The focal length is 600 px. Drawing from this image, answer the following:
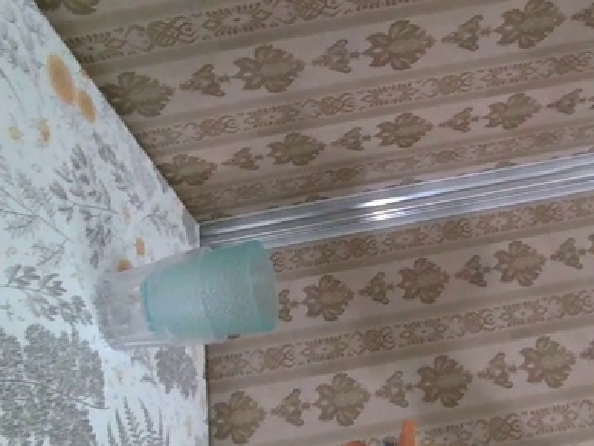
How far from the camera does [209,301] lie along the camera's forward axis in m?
0.482

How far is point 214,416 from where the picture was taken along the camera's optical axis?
2.532 ft

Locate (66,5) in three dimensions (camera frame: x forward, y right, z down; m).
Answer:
(0.536, -0.190, -0.181)

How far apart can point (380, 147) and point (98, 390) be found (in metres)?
0.442

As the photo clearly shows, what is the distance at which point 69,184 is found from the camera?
0.505 m

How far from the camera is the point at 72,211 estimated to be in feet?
1.643

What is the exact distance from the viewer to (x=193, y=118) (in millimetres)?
676

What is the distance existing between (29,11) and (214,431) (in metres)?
0.512

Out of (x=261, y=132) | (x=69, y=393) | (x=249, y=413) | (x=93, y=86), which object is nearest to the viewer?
(x=69, y=393)

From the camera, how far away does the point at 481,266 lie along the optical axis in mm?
795

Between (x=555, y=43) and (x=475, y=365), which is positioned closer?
(x=555, y=43)

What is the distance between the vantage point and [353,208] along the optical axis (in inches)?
33.36

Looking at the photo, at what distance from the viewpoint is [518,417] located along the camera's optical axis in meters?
0.693

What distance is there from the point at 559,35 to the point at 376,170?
0.285 meters

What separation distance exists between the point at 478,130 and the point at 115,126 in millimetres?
426

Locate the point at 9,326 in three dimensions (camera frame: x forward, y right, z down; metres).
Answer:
(0.390, -0.176, 0.065)

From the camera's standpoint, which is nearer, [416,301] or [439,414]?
[439,414]

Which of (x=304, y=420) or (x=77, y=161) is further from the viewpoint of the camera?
(x=304, y=420)

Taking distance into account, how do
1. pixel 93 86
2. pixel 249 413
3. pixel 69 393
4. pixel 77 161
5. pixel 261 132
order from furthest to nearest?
pixel 249 413, pixel 261 132, pixel 93 86, pixel 77 161, pixel 69 393

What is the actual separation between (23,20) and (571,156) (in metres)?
0.676

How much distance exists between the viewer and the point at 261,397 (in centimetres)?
77.0

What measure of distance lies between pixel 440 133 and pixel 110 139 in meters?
0.383

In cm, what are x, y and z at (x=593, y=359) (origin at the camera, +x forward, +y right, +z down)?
(70.7, 37.7, 17.4)
